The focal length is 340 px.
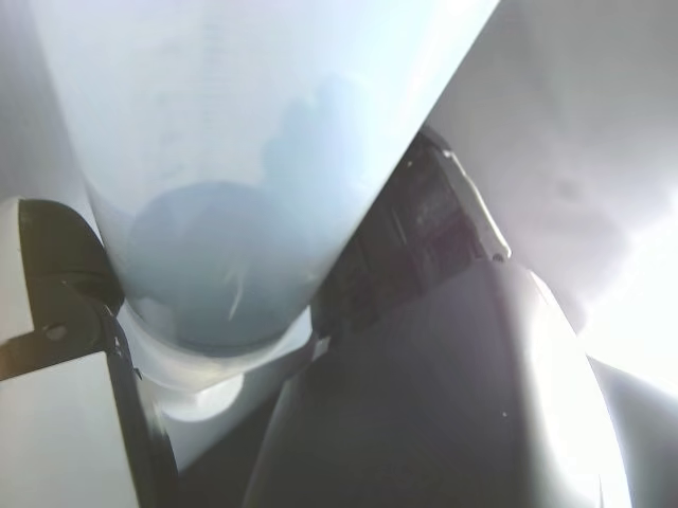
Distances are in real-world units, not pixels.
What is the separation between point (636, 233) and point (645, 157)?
63mm

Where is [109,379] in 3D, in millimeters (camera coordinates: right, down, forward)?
(-46, 21, 62)

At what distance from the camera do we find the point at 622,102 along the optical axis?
234mm

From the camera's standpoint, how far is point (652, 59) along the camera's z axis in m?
0.22

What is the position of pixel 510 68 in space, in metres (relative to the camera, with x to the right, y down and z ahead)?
(0.119, -0.153, 0.268)

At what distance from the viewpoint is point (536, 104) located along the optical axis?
26.6 cm

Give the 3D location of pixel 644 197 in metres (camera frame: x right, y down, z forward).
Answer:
(0.211, -0.049, 0.250)

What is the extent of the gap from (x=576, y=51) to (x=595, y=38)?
13 millimetres

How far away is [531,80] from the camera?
26.3cm

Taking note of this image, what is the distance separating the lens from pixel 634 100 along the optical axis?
0.23 meters

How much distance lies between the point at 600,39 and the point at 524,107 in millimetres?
61

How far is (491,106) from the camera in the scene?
28.3cm

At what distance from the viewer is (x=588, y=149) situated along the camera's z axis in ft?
0.84

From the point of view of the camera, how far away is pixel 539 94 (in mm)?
263

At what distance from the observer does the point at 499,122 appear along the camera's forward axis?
0.28 metres
